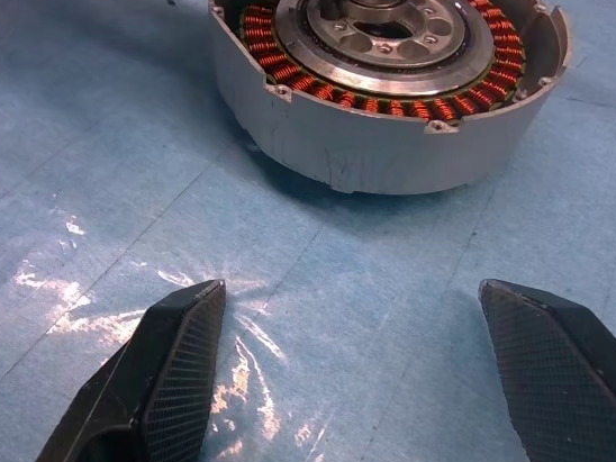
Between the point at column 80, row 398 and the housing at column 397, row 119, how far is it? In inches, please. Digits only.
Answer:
3.2
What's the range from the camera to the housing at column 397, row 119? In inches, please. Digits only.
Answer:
3.9
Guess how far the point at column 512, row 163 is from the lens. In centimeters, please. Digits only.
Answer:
14.4
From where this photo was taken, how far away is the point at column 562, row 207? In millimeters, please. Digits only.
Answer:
136
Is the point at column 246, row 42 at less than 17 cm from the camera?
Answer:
Yes
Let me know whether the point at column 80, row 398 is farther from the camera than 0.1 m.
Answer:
No
